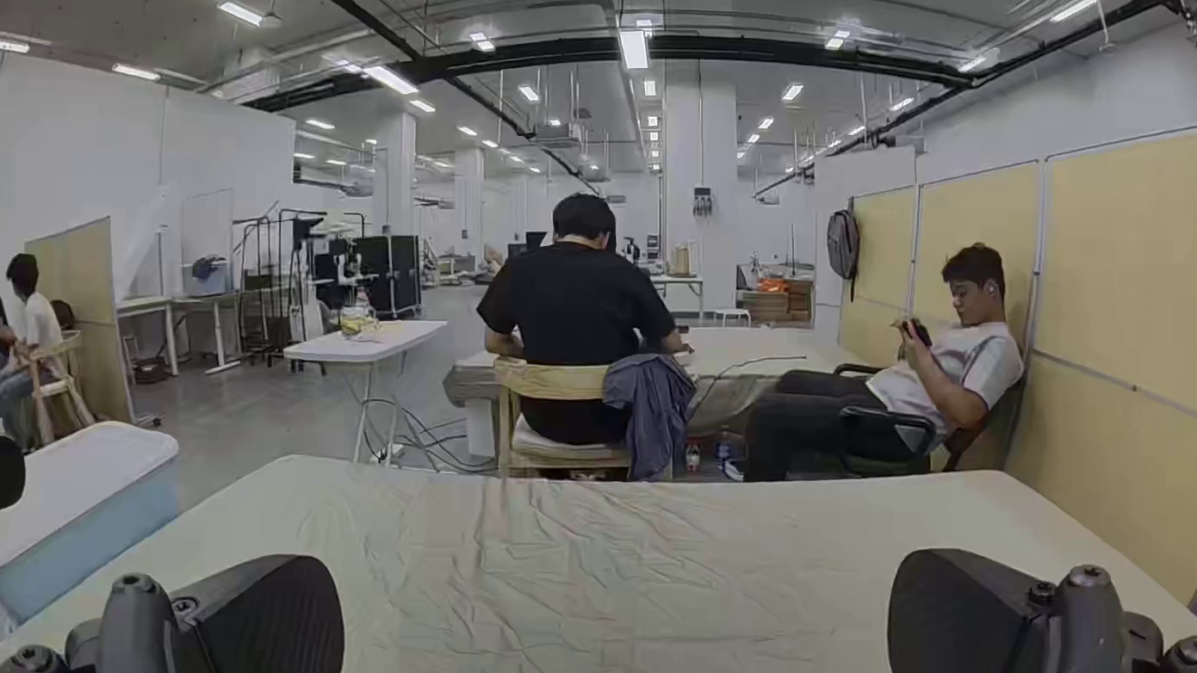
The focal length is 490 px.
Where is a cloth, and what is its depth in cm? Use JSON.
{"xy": [653, 389], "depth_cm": 135.4}
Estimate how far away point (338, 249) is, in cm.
582.1
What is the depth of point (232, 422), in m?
2.540
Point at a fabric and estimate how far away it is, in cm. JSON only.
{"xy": [796, 416], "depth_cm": 146.8}
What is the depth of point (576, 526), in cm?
92.0
